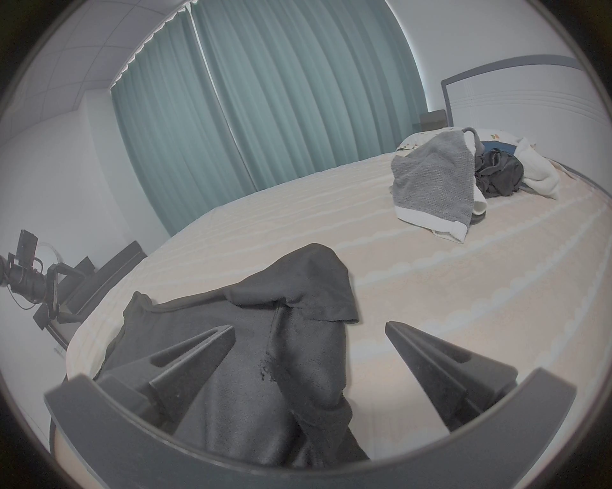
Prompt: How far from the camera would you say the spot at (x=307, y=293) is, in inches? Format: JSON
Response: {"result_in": 6.0}

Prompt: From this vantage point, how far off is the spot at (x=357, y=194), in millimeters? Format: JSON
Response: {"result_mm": 416}

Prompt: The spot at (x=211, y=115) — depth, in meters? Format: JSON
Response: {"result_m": 1.171}

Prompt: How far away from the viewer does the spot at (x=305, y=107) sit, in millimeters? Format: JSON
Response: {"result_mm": 1109}

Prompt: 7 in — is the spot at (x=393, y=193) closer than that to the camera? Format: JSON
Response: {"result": false}

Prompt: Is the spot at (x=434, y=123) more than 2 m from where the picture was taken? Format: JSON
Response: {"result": false}

